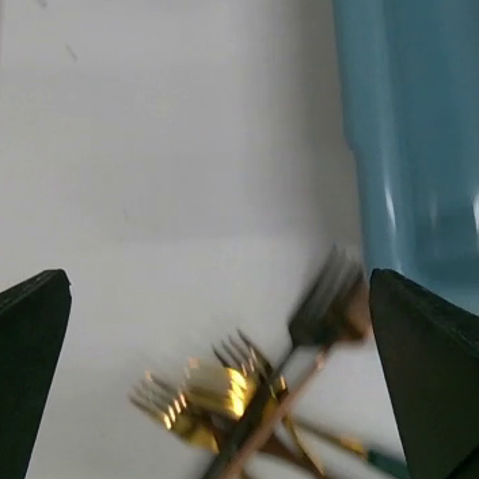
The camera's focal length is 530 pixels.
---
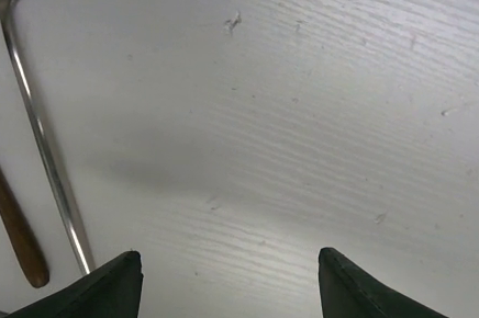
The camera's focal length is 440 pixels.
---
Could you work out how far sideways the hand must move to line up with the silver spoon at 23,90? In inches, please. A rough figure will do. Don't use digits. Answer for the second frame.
left by four inches
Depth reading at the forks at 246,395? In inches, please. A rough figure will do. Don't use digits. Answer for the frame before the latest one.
twelve inches
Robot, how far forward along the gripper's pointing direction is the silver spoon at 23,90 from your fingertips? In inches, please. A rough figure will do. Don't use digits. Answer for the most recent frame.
four inches
